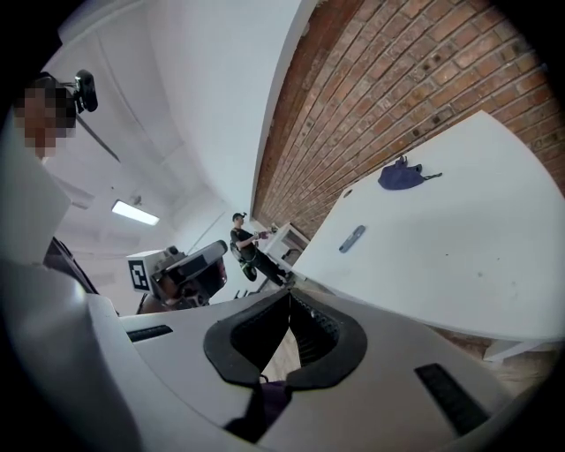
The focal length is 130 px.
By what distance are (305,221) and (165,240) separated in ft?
12.397

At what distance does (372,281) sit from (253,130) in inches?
39.78

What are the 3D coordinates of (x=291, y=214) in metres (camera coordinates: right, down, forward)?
(0.044, -0.139, 1.827)

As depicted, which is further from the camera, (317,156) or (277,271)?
(277,271)

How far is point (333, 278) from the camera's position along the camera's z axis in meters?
0.347

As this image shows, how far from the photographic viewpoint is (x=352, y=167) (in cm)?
72.1

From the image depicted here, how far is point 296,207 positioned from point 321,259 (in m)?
1.160

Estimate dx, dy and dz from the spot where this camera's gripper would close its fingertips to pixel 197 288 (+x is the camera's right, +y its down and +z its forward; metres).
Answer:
(-0.164, 0.065, 0.101)

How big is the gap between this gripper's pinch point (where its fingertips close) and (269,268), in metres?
2.263

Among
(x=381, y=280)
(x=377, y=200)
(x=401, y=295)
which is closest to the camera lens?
(x=401, y=295)

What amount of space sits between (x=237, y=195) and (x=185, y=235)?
2.133m

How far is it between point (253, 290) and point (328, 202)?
117.54 inches

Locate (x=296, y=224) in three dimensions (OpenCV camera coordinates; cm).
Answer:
(11.5, -0.5, 199.4)

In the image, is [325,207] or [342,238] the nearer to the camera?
[342,238]

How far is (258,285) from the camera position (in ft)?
10.318

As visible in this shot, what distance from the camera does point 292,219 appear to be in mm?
1910

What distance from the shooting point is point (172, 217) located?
2.974 metres

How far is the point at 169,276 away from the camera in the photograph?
164mm

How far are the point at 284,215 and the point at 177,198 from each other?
293.5 cm

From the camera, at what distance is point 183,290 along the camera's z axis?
0.185 meters

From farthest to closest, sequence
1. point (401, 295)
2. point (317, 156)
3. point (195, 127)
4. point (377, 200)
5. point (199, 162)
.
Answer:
1. point (199, 162)
2. point (195, 127)
3. point (317, 156)
4. point (377, 200)
5. point (401, 295)

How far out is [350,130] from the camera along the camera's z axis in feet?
1.825

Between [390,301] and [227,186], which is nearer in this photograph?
[390,301]

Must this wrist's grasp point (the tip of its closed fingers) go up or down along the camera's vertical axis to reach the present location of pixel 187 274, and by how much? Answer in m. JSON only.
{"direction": "down", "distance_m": 0.025}

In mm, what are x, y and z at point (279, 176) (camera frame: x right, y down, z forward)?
(-91, -488, 1278)

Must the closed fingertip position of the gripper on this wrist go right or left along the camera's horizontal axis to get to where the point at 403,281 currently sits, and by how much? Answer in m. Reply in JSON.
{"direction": "right", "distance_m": 0.203}

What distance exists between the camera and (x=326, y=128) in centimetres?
62.7
